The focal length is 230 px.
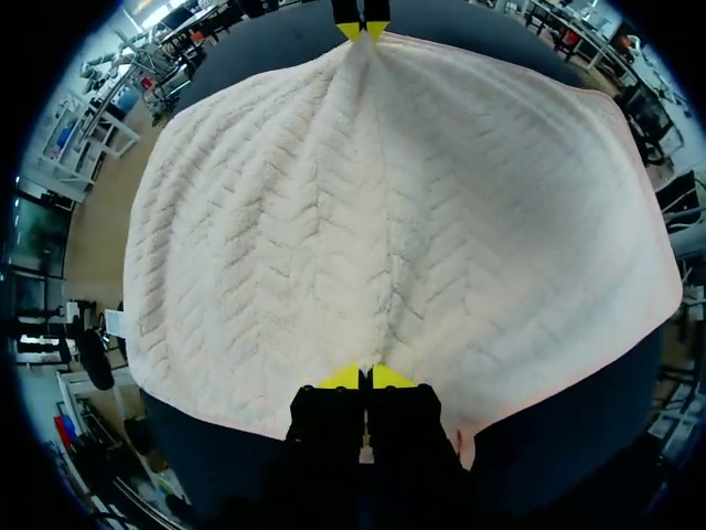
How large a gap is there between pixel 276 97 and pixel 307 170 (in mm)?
92

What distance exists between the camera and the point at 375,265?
12.2cm

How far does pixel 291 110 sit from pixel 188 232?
126 millimetres

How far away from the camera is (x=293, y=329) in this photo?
131mm

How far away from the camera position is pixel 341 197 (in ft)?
0.438

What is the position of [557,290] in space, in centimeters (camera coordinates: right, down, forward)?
(13.8, 1.3, 12.2)

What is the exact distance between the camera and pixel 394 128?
14.0 centimetres

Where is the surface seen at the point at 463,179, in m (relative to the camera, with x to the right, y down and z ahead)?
(0.065, -0.060, 0.130)

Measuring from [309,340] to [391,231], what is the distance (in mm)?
77

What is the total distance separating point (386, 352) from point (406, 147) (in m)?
0.127

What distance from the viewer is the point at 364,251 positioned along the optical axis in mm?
125

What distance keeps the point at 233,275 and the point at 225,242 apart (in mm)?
23

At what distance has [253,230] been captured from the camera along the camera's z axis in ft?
0.426

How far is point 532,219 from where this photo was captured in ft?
0.422

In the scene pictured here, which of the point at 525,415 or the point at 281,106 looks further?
the point at 281,106

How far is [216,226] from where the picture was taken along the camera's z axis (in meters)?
0.139

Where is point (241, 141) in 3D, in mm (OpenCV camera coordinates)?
(-94, -102, 142)

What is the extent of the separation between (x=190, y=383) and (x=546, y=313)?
266mm

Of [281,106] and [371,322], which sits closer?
[371,322]

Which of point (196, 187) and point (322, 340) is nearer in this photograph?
point (322, 340)

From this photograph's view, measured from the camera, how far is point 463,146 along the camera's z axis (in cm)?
13.3
